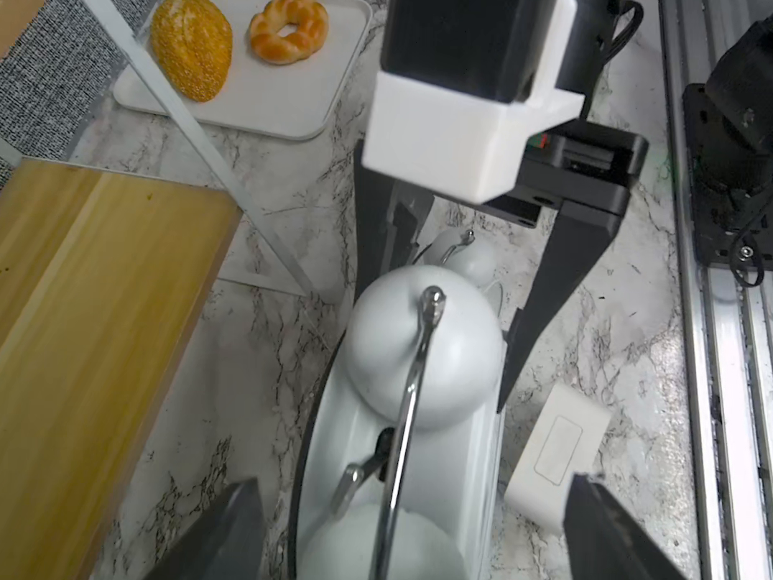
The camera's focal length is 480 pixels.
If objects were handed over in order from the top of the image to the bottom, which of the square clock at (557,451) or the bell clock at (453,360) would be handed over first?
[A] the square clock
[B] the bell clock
[B]
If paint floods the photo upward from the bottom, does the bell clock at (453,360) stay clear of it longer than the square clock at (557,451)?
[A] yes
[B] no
[A]
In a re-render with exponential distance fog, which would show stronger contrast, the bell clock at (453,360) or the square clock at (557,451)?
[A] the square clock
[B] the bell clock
[B]
